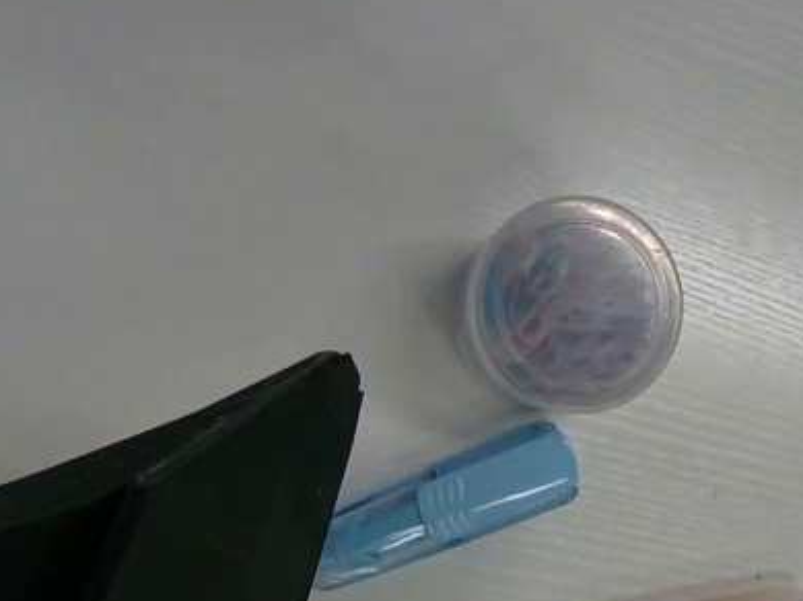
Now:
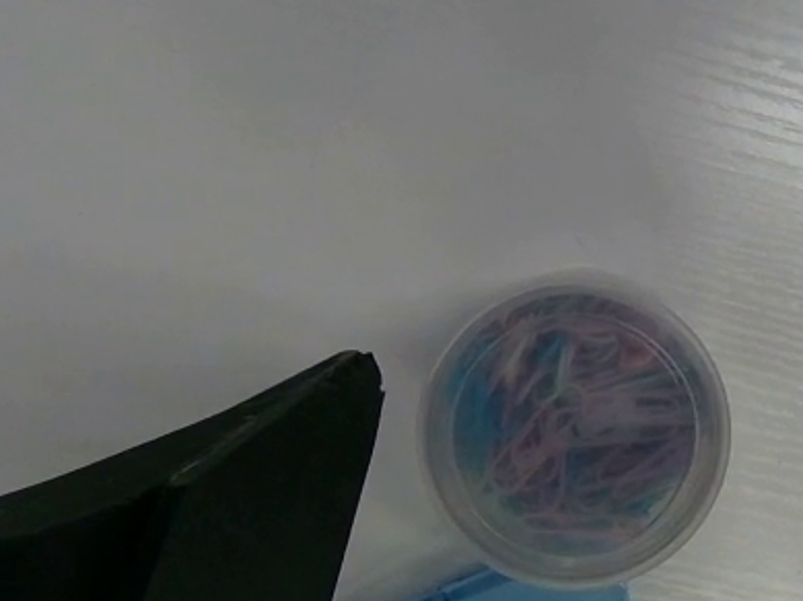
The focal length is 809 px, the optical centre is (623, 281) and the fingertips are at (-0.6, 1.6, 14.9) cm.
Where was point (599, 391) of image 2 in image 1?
[582, 292]
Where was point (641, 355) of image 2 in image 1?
[613, 268]
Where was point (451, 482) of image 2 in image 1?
[478, 348]
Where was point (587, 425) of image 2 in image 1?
[572, 315]
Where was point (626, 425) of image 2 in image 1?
[598, 317]
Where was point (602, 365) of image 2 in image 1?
[586, 274]
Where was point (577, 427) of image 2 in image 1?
[565, 316]
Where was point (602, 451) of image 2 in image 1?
[580, 335]
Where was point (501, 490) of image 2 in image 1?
[513, 354]
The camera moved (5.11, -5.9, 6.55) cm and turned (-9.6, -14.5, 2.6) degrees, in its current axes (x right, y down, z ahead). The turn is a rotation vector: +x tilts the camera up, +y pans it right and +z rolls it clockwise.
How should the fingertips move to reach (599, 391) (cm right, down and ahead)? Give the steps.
In image 1: (582, 292)
Lens distortion: small
Corrected for the turn = (582, 292) rotated by (9.6, 14.5, -2.6) degrees = (788, 151)
Shift in y = 151 − 391 = -240 px
Pixels from centre = 151 − 281 = -130 px
Depth = (focal length × move down − pixels from centre × move ahead) / shift = (809 × (-5.9) − (-130) × 6.55) / (-240) = (-4773.1 − (-851.5)) / (-240) = -3921.6 / (-240) = 16.3 cm
Right of the camera = (x − centre x) × depth / focal length = (599 − 623) × 16.3 / 809 = -0.5 cm
Down from the camera = (y − centre y) × depth / focal length = (391 − 281) × 16.3 / 809 = 2.2 cm
Offset = (right, down, depth) − fingertips = (-0.5, 2.2, 16.3) − (-0.6, 1.6, 14.9) = (0.1, 0.6, 1.4) cm
Between the fingers? maybe
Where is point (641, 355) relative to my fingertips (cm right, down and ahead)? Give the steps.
In image 1: (613, 268)
Lens distortion: small
Corrected for the turn = (613, 268) rotated by (9.6, 14.5, -2.6) degrees = (820, 123)
Shift in y = 123 − 355 = -232 px
Pixels from centre = 123 − 281 = -158 px
Depth = (focal length × move down − pixels from centre × move ahead) / shift = (809 × (-5.9) − (-158) × 6.55) / (-232) = (-4773.1 − (-1034.9)) / (-232) = -3738.2 / (-232) = 16.1 cm
Right of the camera = (x − centre x) × depth / focal length = (641 − 623) × 16.1 / 809 = 0.4 cm
Down from the camera = (y − centre y) × depth / focal length = (355 − 281) × 16.1 / 809 = 1.5 cm
Offset = (right, down, depth) − fingertips = (0.4, 1.5, 16.1) − (-0.6, 1.6, 14.9) = (1.0, -0.1, 1.2) cm
Between the fingers? maybe
